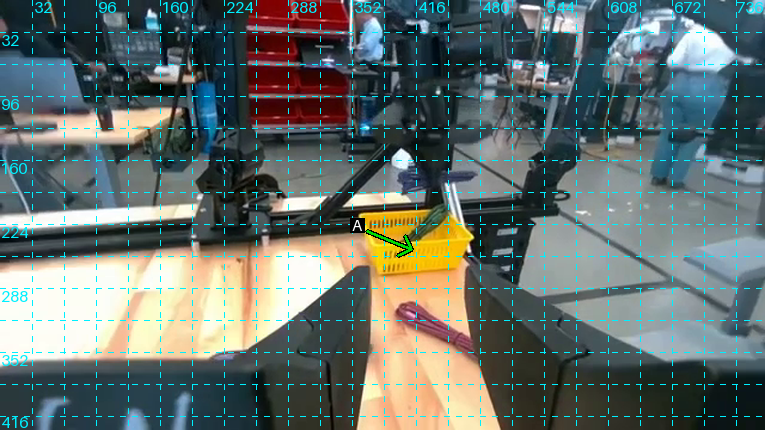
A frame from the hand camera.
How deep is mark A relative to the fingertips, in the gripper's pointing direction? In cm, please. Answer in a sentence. It's 41.3 centimetres.
